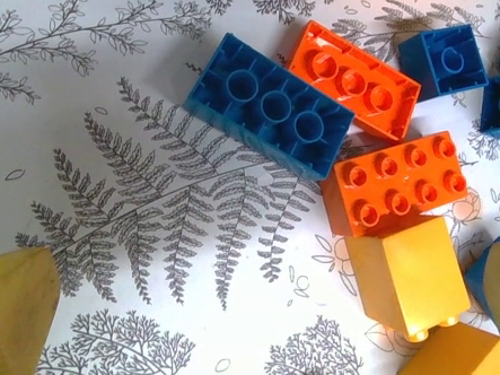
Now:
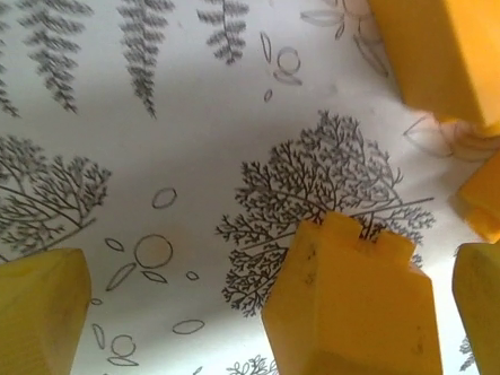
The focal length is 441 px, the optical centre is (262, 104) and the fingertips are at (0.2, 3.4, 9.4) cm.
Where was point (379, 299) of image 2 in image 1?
out of view
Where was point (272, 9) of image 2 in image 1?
[297, 252]
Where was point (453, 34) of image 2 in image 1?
[392, 285]
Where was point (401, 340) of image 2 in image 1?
out of view
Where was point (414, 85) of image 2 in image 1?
[371, 305]
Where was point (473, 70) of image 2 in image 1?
[402, 305]
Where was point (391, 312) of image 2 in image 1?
out of view
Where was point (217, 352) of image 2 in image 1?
out of view
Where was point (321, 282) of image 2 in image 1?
out of view
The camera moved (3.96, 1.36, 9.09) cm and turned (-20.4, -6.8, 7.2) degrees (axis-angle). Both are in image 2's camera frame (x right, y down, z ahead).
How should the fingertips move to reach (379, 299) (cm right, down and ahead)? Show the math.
In image 1: out of view, so can't triangulate
Depth ≈ 9.3 cm
Right of the camera = (x - centre x) × depth / focal length = (379 - 262) × 9.3 / 441 = 2.5 cm
Down from the camera = (y - centre y) × depth / focal length = (299 - 104) × 9.3 / 441 = 4.1 cm
From the fingertips = (right, down, depth) - fingertips = (2.5, 4.1, 9.3) - (0.2, 3.4, 9.4) = (2.3, 0.7, -0.1) cm
Between the fingers? maybe
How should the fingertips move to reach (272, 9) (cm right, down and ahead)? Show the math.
In image 1: (297, 252)
Lens distortion: small
With the camera's turn undone = (297, 252) rotated by (20.4, 6.8, -7.2) degrees = (356, 83)
Shift in x = 356 - 272 = 84 px
Pixels from centre = 356 - 262 = 94 px
Depth = (focal length × move right - pixels from centre × move ahead) / shift = (441 × 3.96 - 94 × 9.09) / 84 = (1746.36 - 854.46) / 84 = 891.9 / 84 = 10.6 cm
Right of the camera = (x - centre x) × depth / focal length = (272 - 262) × 10.6 / 441 = 0.2 cm
Down from the camera = (y - centre y) × depth / focal length = (9 - 104) × 10.6 / 441 = -2.3 cm
From the fingertips = (right, down, depth) - fingertips = (0.2, -2.3, 10.6) - (0.2, 3.4, 9.4) = (0.0, -5.7, 1.2) cm
Between the fingers? no
